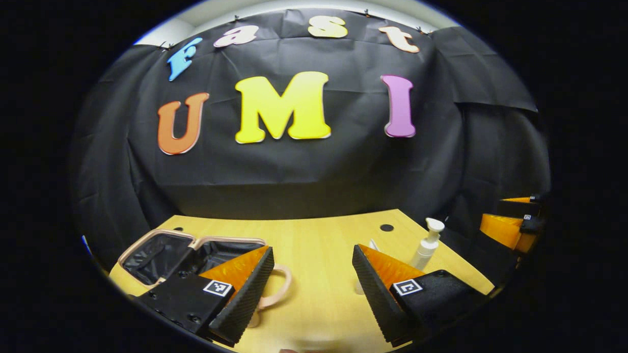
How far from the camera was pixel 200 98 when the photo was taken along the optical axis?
44.8 cm

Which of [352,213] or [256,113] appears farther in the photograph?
[352,213]

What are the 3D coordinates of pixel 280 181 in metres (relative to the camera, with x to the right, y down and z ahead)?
(-0.114, 0.018, 0.548)

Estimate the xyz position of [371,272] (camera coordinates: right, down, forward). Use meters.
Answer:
(0.038, 0.074, 0.086)

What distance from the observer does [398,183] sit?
59.2 cm

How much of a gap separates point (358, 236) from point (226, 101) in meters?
0.70

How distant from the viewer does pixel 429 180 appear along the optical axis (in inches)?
23.58

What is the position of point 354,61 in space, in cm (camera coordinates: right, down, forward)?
(15.6, -51.4, 46.4)

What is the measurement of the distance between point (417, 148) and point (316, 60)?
564 millimetres

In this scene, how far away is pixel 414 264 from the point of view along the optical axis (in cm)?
24.9

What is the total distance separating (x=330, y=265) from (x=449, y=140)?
78.4cm

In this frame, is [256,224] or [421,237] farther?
[256,224]

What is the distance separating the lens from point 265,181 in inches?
21.39

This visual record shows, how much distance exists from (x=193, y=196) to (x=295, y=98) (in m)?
0.59

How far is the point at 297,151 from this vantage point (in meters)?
0.53

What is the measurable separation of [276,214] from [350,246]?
0.31 meters

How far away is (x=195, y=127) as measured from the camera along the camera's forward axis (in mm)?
477

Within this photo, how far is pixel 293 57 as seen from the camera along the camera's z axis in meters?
0.45

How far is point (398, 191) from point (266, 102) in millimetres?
639

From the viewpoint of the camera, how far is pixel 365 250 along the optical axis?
4.82 inches
